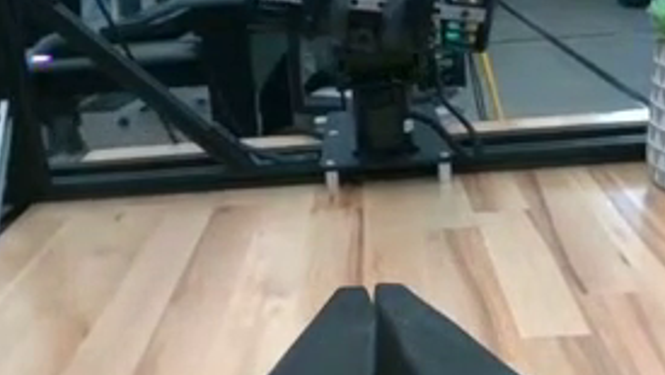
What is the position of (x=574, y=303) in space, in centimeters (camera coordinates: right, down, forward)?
(15.4, 7.4, 50.6)

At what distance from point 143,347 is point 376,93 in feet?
1.157

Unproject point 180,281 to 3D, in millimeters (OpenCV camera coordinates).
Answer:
(-115, 71, 585)

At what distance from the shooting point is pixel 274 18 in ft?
1.976

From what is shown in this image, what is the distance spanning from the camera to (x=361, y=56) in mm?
712

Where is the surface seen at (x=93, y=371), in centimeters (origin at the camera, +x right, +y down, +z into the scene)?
(-14.6, 11.2, 47.1)

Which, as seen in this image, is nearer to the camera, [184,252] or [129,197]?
[184,252]

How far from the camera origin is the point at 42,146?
777mm

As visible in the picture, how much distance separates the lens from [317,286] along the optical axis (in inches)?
21.93

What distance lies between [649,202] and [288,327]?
33.5 centimetres

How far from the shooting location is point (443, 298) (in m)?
0.527

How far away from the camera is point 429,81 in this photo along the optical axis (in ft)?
2.469

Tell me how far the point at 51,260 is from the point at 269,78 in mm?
745

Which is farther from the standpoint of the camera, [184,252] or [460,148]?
[460,148]

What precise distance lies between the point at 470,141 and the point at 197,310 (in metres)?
0.373

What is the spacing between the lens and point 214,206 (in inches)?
29.01

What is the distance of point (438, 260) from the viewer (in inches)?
23.03

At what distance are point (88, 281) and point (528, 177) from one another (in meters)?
0.404

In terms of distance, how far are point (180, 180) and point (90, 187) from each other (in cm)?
9.3

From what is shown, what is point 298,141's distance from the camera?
87.7cm
